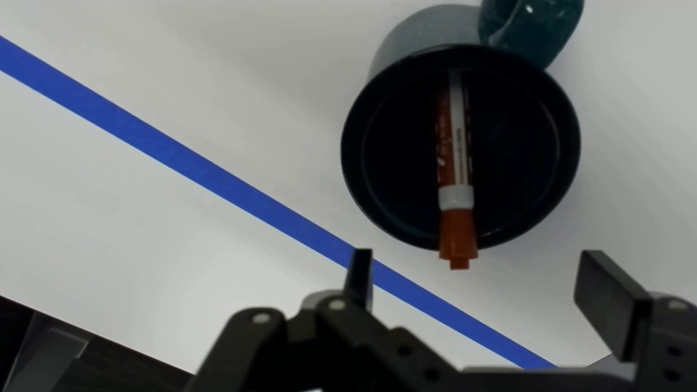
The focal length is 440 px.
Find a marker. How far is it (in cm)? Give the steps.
Pixel: (455, 145)
Opposite edges: (437, 170), (470, 169)
Apparent span = √((470 − 437)² + (170 − 169)²) = 33 px
True span ≈ 1.5 cm
Distance = focal length × true span ÷ apparent span = 440 × 1.5 ÷ 33 = 20.0 cm
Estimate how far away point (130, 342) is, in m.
0.455
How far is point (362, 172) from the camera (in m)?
0.198
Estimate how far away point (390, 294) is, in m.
0.389
